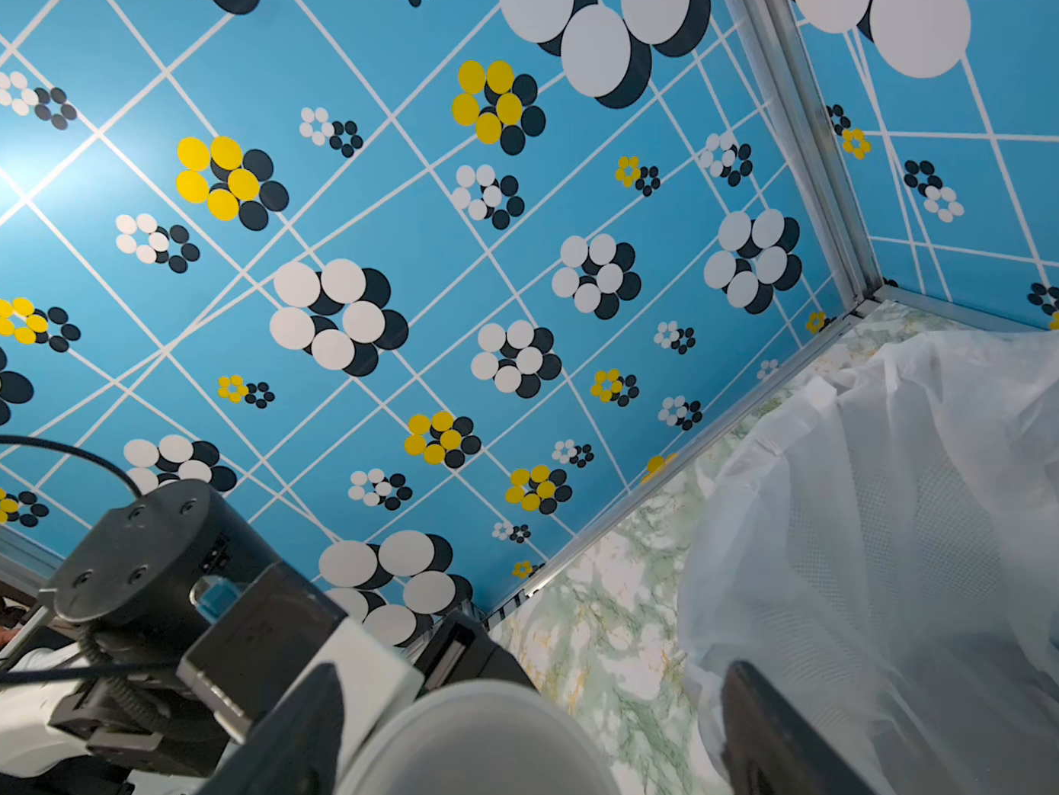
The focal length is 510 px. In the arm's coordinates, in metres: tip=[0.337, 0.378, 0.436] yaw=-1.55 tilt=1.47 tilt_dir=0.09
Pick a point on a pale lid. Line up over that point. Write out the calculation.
Pale lid: pixel (471, 769)
Going straight down, the gripper lands at: (521, 691)
Offset right in the image ≈ -0.012 m
Offset up in the image ≈ -0.010 m
Image right, in the arm's axes = (cos(yaw), sin(yaw)) = (cos(-1.55), sin(-1.55)) = (0.021, -1.000)
Image up, in the arm's axes = (-sin(yaw), cos(yaw)) = (1.000, 0.021)
Move = offset right × image right + offset up × image up = -0.012 × (0.021, -1.000) + (-0.010) × (1.000, 0.021) = (-0.010, 0.012) m
Goal = tip + move = (0.337, 0.378) + (-0.010, 0.012) = (0.327, 0.390) m
Length of the move = √((-0.010)² + 0.012²) = 0.016 m
Lined up before moving (within 0.02 m)? 0.016 < 0.02, so yes
